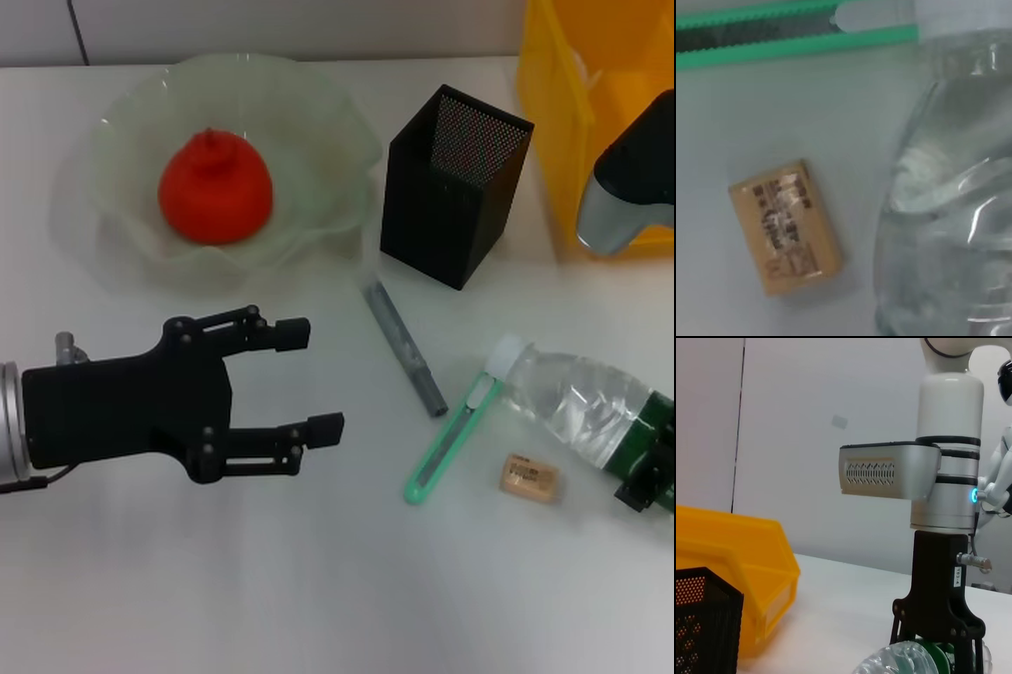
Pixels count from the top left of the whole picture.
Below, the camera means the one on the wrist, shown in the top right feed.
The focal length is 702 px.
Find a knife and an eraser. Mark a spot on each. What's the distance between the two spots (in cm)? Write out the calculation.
Knife: at (747, 34), depth ≈ 19.9 cm
Eraser: at (788, 226), depth ≈ 18.8 cm
Difference in the image plane ≈ 5.4 cm
Depth difference = 19.9 - 18.8 = 1.1 cm
Straight-line distance = sqrt(difference in the image plane^2 + depth difference^2) = sqrt(5.4^2 + 1.1^2) = 5.5 cm
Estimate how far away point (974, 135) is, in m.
0.17
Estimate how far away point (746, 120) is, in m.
0.20
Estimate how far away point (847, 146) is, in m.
0.20
